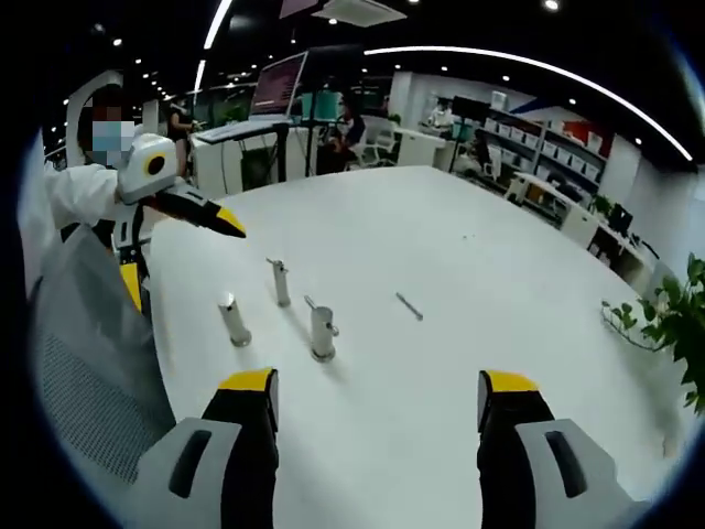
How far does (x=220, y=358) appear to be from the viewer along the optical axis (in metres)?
0.202

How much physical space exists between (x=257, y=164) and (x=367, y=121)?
1.373 m

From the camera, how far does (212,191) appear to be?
1.737 m

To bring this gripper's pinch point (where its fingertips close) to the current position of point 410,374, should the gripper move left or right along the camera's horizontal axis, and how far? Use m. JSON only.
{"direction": "right", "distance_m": 0.042}

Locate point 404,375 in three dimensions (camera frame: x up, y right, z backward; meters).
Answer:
(-0.112, 0.040, -0.227)

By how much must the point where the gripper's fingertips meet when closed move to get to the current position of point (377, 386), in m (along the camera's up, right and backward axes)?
(-0.055, 0.006, -0.088)

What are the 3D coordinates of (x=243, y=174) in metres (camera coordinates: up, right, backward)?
(0.886, -1.151, -1.834)

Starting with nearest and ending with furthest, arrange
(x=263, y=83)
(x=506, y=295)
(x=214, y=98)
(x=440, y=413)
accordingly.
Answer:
(x=440, y=413)
(x=506, y=295)
(x=263, y=83)
(x=214, y=98)

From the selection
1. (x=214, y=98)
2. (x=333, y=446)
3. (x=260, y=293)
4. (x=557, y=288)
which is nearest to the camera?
(x=333, y=446)

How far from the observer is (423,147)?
3.250 meters

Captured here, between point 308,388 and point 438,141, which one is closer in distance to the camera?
point 308,388

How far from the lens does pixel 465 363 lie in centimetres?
24.5

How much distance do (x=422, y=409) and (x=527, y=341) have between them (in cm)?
20.3

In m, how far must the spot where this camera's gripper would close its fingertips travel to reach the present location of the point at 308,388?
0.110

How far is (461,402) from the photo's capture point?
0.203 metres

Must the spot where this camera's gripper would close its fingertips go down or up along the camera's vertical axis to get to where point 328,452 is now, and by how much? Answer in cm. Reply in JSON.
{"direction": "down", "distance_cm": 9.6}

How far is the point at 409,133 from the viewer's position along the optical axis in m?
3.164

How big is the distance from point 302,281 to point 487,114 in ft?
13.818

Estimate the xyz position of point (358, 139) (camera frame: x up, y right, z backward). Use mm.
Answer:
(1411, -94, -2255)

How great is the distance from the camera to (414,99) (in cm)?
470.7

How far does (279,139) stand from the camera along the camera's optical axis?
29.87 inches

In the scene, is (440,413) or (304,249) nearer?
(440,413)

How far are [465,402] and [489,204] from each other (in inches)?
30.11

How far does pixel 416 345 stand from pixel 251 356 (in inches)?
7.34

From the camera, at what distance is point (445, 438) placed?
0.172 metres

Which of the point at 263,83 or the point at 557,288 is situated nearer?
the point at 557,288

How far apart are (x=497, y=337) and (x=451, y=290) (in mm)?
104
